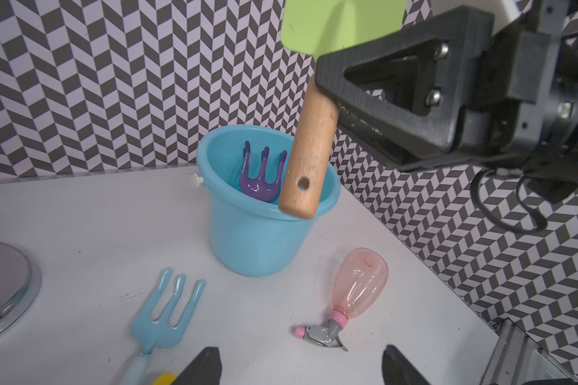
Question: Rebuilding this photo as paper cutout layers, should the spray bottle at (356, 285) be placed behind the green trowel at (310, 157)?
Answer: yes

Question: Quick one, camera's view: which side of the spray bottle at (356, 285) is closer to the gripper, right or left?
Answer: left

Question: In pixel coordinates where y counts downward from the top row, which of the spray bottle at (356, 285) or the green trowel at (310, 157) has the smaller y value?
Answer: the green trowel

